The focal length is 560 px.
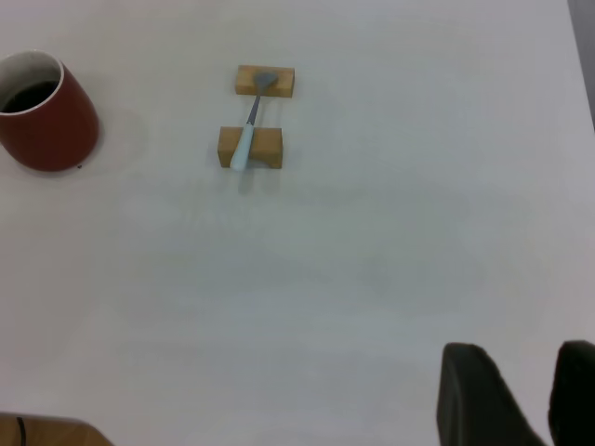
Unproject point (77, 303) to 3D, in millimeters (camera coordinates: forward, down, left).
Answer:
(496, 66, 187)

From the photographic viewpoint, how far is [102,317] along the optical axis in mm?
489

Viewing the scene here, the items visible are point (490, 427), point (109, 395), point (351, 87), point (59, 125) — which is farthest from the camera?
point (351, 87)

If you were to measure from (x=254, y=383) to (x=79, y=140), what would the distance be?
11.38 inches

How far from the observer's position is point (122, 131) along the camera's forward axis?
1.928 feet

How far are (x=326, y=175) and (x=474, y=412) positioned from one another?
47.3 centimetres

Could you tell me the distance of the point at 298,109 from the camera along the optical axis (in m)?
0.599

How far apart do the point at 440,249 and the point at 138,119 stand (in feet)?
1.097

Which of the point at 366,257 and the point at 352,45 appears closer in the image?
the point at 366,257

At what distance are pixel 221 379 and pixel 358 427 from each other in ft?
0.378

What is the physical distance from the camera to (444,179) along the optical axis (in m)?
0.554

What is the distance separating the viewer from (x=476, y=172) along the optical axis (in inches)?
21.96

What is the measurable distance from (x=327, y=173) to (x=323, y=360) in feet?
0.618

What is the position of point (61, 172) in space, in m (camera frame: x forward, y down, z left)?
(0.563, -0.055, 0.228)

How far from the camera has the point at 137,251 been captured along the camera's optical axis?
0.520 metres

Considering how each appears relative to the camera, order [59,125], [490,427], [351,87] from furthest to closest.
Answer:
[351,87], [59,125], [490,427]

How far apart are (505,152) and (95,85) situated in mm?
437

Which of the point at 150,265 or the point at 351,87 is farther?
the point at 351,87

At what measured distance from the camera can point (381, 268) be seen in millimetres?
508

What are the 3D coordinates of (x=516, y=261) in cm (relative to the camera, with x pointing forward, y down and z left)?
(51.0, 3.0, -20.0)

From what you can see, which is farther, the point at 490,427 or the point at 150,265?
the point at 150,265

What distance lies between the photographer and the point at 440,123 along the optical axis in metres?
0.588

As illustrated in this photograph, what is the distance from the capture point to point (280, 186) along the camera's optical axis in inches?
21.76
